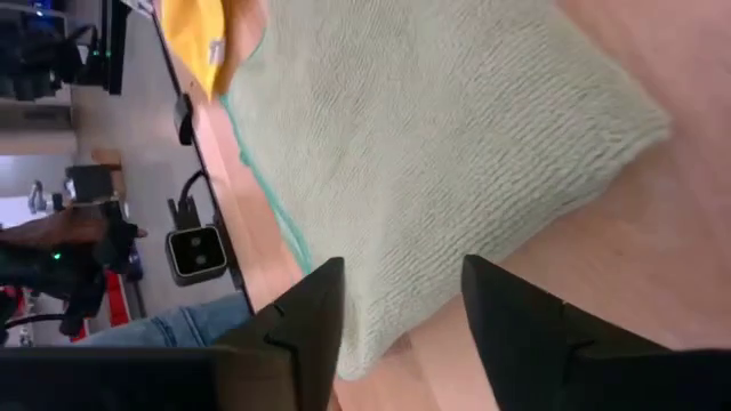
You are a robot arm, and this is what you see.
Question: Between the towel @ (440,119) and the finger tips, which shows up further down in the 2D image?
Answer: the finger tips

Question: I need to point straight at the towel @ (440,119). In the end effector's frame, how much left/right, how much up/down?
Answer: 2.0 centimeters right, then 3.6 centimeters up

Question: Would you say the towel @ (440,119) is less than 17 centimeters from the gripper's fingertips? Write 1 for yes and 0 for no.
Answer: 1

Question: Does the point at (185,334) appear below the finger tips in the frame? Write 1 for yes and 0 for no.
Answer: 1

